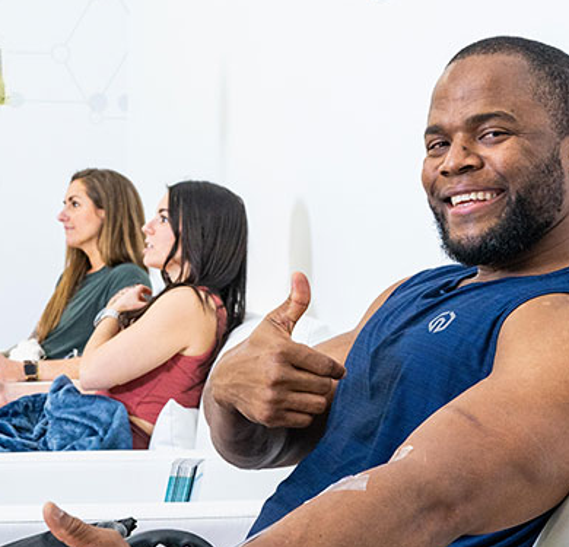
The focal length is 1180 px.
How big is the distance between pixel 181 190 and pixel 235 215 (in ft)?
0.48

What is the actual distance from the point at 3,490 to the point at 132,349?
51cm

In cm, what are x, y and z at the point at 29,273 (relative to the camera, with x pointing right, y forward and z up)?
(-108, 502, 0)

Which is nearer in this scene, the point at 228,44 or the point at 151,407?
the point at 151,407

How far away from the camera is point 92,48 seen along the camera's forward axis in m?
5.07

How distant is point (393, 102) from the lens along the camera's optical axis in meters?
2.26

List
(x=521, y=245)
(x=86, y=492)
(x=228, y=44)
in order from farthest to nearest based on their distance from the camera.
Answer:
(x=228, y=44) → (x=86, y=492) → (x=521, y=245)

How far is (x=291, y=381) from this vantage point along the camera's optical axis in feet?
4.22

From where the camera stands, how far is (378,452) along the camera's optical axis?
51.2 inches

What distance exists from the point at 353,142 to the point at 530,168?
1162 mm

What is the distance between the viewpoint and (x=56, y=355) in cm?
353

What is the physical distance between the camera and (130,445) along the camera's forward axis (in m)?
2.38

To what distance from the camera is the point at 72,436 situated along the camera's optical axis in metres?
2.34

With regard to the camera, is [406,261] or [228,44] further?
[228,44]

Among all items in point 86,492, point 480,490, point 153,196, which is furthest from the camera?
point 153,196

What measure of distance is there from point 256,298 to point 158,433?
1.01m

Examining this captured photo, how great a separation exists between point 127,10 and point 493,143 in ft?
13.0

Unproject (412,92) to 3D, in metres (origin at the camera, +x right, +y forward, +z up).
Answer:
(0.24, 2.17, 0.33)

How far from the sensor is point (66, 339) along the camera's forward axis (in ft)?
11.5

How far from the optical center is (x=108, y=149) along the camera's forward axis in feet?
16.7

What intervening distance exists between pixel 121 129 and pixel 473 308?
3988 mm

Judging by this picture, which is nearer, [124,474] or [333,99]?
[124,474]

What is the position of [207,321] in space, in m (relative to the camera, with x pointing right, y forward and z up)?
(-0.16, 2.54, -0.10)
